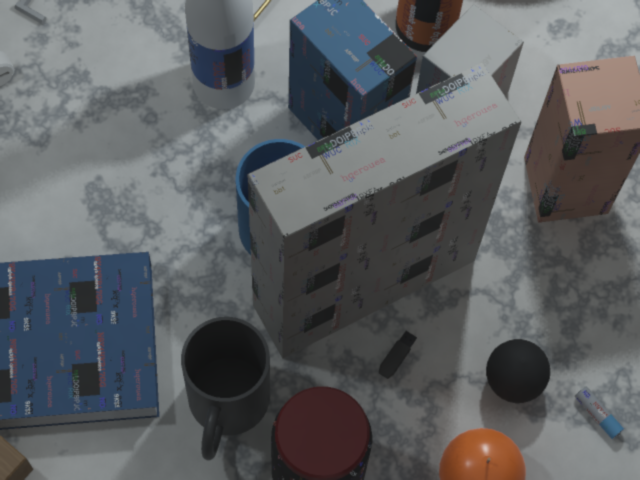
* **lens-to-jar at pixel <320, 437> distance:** 1.19 m
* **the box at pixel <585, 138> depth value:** 1.24 m
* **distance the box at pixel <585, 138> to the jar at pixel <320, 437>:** 0.33 m
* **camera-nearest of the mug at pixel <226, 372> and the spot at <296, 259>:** the spot at <296, 259>
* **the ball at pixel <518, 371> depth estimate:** 1.29 m
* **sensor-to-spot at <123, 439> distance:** 1.32 m
